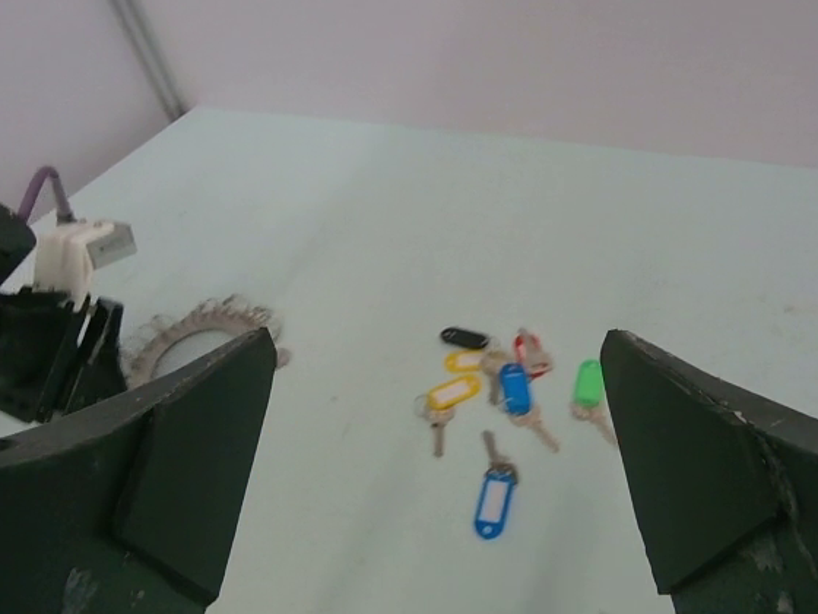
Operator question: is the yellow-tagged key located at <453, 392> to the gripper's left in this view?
no

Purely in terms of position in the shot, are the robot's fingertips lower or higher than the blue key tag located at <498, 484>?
higher

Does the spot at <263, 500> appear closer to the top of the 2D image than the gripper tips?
no

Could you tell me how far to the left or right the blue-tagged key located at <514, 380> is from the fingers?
62 mm to the right

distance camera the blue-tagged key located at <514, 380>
477 mm

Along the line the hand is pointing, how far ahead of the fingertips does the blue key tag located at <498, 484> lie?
64 mm

